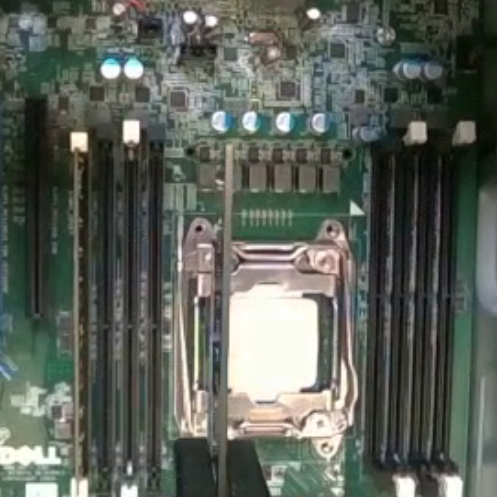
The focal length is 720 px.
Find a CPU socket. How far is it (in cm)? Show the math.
Position in the image: (290, 369)
Edges: (264, 434), (267, 242)
Span in pixels = √((267 - 264)² + (434 - 242)²) = 192 px
Real span ≈ 8.2 cm
Depth = focal length × real span / span in pixels = 720 × 8.2 / 192 = 30.7 cm
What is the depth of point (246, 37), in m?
0.300
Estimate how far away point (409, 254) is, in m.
0.308
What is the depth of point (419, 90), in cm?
30.5
